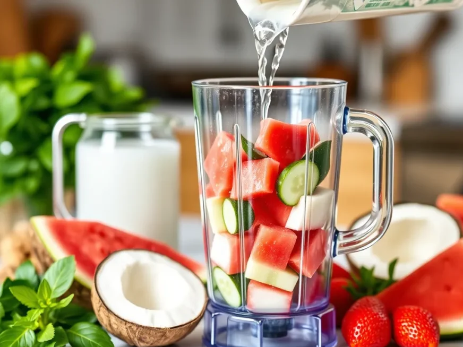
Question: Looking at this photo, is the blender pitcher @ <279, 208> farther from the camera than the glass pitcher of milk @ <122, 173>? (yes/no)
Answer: no

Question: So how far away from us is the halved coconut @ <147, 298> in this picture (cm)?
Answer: 87.2 centimetres, roughly.

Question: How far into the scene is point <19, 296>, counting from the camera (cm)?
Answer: Around 82.9 centimetres.

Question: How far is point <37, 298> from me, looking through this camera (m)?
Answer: 0.835 metres or so.

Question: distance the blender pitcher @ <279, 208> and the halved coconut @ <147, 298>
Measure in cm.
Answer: Roughly 14.4 centimetres.

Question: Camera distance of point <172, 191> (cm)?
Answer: 110.9 centimetres from the camera.

